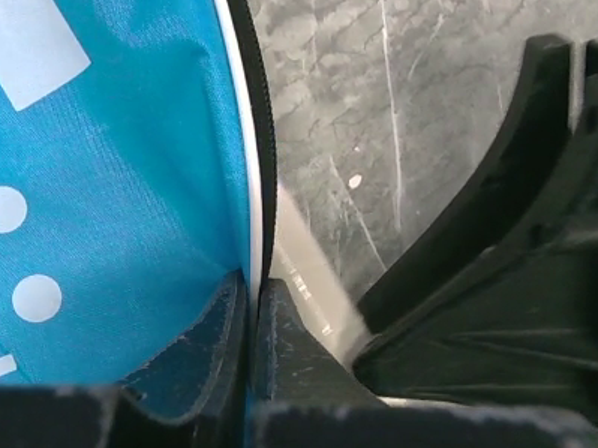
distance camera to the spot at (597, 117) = 5.6 inches
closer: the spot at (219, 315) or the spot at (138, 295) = the spot at (219, 315)
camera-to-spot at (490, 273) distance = 6.5 inches
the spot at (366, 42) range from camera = 11.1 inches
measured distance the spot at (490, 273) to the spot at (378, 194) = 4.5 inches
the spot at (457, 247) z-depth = 8.2 inches
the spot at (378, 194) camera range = 10.9 inches
